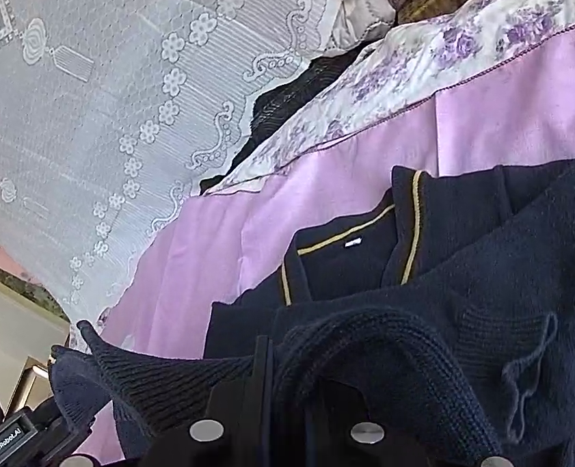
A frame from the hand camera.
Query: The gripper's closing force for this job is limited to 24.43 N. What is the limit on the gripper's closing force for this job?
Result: The gripper's closing force is limited to 24.43 N.
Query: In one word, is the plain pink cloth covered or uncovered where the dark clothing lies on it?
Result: Covered
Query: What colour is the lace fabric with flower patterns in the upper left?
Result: The lace fabric is white.
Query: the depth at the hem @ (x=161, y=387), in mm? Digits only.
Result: 115
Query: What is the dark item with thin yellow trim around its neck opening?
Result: It is a garment, such as a sweater or jacket.
